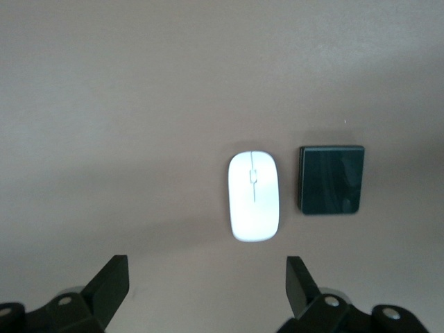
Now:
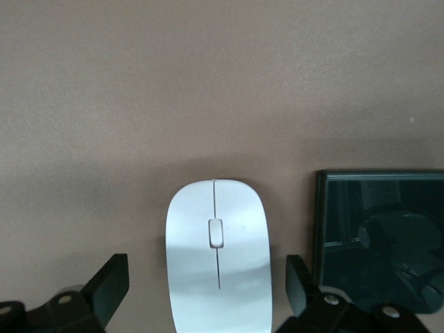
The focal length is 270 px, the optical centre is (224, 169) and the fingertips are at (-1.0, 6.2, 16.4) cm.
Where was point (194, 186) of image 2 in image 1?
[241, 154]
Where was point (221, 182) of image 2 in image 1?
[255, 152]
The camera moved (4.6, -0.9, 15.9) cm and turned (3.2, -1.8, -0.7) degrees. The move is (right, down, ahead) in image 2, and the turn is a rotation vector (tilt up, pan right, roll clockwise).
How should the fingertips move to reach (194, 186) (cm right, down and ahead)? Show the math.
In image 1: (241, 154)
Lens distortion: small
Corrected for the turn = (241, 154) rotated by (-3.2, 1.8, 0.7) degrees = (250, 169)
Parallax in x = 250 - 194 = 56 px
Pixels from centre = 250 - 224 = 26 px
Depth = (focal length * move right - pixels from centre * move ahead) / parallax = (270 * 4.6 - 26 * 15.9) / 56 = (1242 - 413.4) / 56 = 828.6 / 56 = 14.8 cm
Right of the camera = (x - centre x) * depth / focal length = (194 - 224) * 14.8 / 270 = -1.6 cm
Down from the camera = (y - centre y) * depth / focal length = (186 - 169) * 14.8 / 270 = 0.9 cm
From the fingertips = (right, down, depth) - fingertips = (-1.6, 0.9, 14.8) - (-1.0, 6.2, 16.4) = (-0.6, -5.3, -1.6) cm
Between the fingers? no
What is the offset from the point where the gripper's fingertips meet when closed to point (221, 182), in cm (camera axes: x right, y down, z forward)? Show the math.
In image 1: (255, 152)
Lens distortion: small
Corrected for the turn = (255, 152) rotated by (-3.2, 1.8, 0.7) degrees = (264, 167)
Parallax in x = 264 - 221 = 43 px
Pixels from centre = 264 - 224 = 40 px
Depth = (focal length * move right - pixels from centre * move ahead) / parallax = (270 * 4.6 - 40 * 15.9) / 43 = (1242 - 636) / 43 = 606 / 43 = 14.1 cm
Right of the camera = (x - centre x) * depth / focal length = (221 - 224) * 14.1 / 270 = -0.2 cm
Down from the camera = (y - centre y) * depth / focal length = (182 - 169) * 14.1 / 270 = 0.7 cm
From the fingertips = (right, down, depth) - fingertips = (-0.2, 0.7, 14.1) - (-1.0, 6.2, 16.4) = (0.8, -5.5, -2.3) cm
Between the fingers? no
